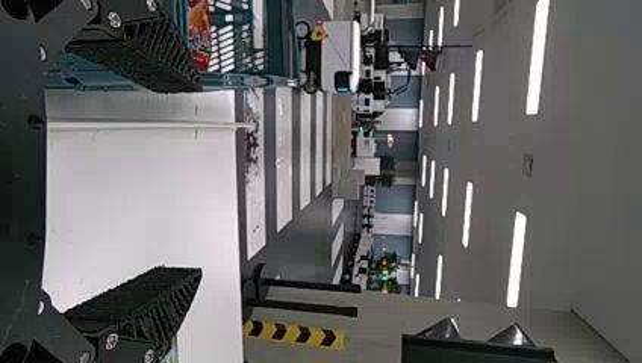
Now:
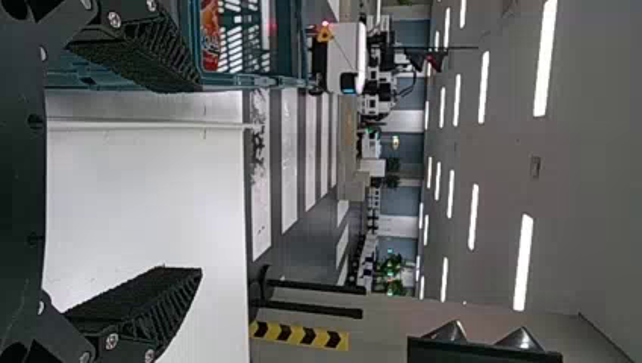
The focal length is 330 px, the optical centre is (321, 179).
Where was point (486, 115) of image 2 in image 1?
[480, 114]
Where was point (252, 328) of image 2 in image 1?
[246, 328]
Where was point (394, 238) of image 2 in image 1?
[389, 236]
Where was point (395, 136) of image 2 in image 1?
[390, 135]
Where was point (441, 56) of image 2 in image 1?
[435, 55]
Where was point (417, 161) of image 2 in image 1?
[411, 159]
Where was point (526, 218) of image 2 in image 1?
[519, 216]
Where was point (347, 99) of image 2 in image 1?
[341, 97]
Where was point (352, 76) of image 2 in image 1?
[346, 74]
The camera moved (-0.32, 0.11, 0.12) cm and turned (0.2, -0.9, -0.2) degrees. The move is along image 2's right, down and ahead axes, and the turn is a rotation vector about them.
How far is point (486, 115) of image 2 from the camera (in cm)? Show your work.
In image 1: (480, 114)
Lens distortion: small
Corrected for the turn = (480, 114) rotated by (-0.2, 0.9, 0.2) degrees = (487, 115)
Parallax in x = 487 − 486 = 1 px, too small to triangulate
Depth ≈ 570.3 cm
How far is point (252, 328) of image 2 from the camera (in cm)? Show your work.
In image 1: (246, 328)
Lens distortion: small
Corrected for the turn = (246, 328) rotated by (-0.2, 0.9, 0.2) degrees = (251, 329)
Parallax in x = 251 − 252 = -1 px, too small to triangulate
Depth ≈ 255.3 cm
